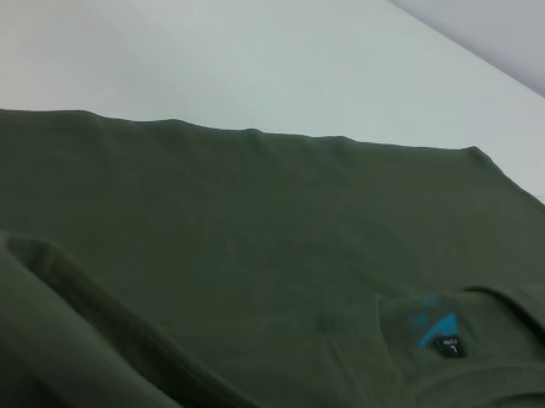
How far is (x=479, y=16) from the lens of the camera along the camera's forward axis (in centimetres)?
106.9

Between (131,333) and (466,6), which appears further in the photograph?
(466,6)

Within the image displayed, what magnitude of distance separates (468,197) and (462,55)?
0.48 m

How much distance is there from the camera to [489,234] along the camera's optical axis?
56.0 centimetres

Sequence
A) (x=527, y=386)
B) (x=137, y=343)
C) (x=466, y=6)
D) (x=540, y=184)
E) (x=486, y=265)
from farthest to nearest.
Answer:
(x=466, y=6)
(x=540, y=184)
(x=486, y=265)
(x=527, y=386)
(x=137, y=343)

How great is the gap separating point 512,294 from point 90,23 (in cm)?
41.5

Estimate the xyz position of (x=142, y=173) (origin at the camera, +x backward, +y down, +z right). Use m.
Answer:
(-0.459, -0.019, -0.080)

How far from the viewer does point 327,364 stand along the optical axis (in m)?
0.36

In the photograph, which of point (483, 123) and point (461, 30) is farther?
point (461, 30)

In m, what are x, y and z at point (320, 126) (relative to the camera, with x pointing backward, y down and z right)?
(-0.636, -0.065, 0.040)

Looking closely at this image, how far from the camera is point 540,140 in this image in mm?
825

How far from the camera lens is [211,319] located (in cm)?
35.9

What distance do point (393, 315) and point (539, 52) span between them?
69.5cm

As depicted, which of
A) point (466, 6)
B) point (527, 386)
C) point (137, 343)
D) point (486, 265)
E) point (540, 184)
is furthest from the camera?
point (466, 6)

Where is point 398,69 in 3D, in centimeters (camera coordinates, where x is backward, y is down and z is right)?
(-87.5, -15.3, 14.3)

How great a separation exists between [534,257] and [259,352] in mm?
283

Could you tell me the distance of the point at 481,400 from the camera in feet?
1.25

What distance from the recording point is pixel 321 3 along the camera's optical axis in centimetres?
102.3

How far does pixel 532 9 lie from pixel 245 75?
1.652 feet

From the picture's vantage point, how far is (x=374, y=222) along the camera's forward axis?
1.684 ft

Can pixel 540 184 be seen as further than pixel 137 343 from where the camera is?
Yes

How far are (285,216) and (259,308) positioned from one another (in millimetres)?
107

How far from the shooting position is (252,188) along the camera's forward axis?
1.623 feet
